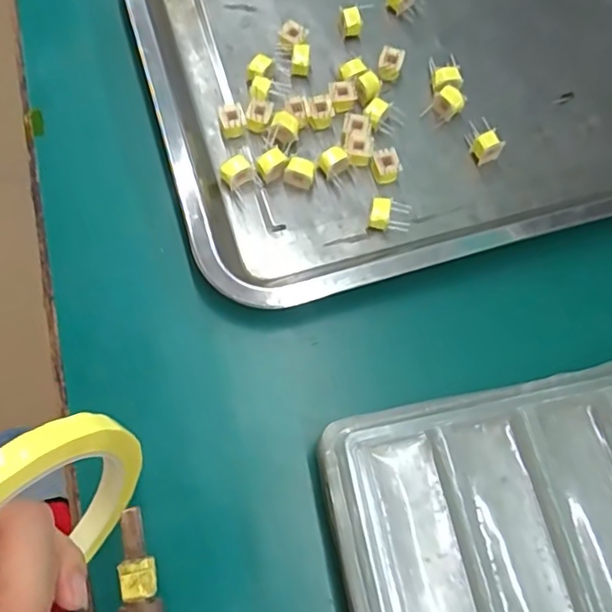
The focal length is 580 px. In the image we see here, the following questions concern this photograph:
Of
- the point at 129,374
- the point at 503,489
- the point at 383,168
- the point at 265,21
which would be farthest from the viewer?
the point at 265,21

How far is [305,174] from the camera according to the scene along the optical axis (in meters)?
0.327

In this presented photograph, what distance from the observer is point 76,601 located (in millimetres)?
199

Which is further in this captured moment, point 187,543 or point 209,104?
point 209,104

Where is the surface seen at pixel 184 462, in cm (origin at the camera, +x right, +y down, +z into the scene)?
(-5.9, 7.6, 28.1)

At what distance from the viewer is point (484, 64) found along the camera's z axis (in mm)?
374

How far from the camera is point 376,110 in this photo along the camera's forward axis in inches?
13.45

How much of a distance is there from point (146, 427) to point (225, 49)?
23.5cm

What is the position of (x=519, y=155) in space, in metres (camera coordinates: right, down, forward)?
(0.126, -0.089, 0.351)

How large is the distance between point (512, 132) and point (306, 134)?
4.91 inches

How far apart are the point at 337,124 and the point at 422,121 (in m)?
0.052

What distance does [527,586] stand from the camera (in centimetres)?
24.1

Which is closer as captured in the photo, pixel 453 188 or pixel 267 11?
pixel 453 188

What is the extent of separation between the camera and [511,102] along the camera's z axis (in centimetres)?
36.5

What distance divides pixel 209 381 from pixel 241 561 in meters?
0.086

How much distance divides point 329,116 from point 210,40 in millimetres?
93

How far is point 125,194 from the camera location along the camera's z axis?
32.3cm

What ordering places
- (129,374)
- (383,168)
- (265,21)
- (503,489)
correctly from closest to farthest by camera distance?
1. (503,489)
2. (129,374)
3. (383,168)
4. (265,21)

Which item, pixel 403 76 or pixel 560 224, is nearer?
pixel 560 224

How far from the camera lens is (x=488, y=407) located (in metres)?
0.252

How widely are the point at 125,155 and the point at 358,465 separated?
0.714ft

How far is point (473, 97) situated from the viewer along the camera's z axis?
363 millimetres

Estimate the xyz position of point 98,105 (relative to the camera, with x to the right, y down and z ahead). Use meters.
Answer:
(-0.125, -0.121, 0.347)
